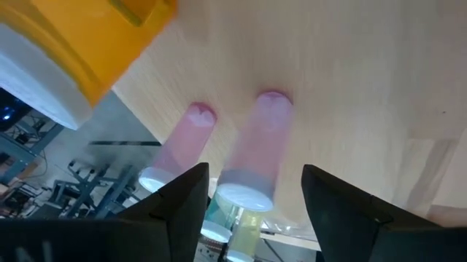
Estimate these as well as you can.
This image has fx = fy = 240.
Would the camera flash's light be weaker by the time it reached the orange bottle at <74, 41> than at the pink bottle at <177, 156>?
No.

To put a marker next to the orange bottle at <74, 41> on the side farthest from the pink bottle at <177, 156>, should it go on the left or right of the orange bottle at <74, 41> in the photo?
Left.

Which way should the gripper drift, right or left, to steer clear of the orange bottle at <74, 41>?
Right.

